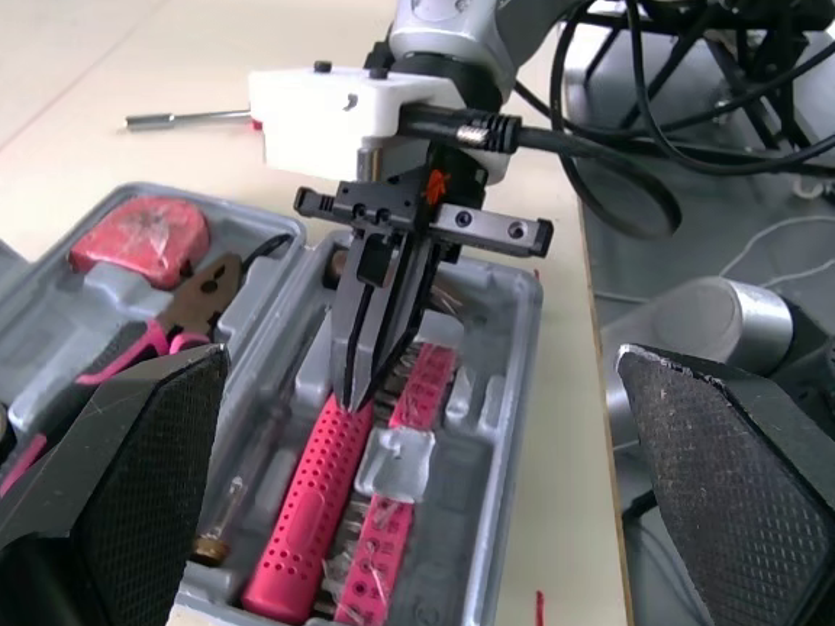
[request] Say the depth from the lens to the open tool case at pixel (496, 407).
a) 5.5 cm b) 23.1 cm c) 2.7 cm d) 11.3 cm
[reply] b) 23.1 cm
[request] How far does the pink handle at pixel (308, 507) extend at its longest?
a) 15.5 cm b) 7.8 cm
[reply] b) 7.8 cm
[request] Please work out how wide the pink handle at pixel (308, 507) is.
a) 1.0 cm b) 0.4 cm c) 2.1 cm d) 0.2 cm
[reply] c) 2.1 cm
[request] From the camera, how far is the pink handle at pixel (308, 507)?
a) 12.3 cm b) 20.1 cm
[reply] b) 20.1 cm
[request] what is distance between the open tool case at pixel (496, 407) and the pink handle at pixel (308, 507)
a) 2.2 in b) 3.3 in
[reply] b) 3.3 in
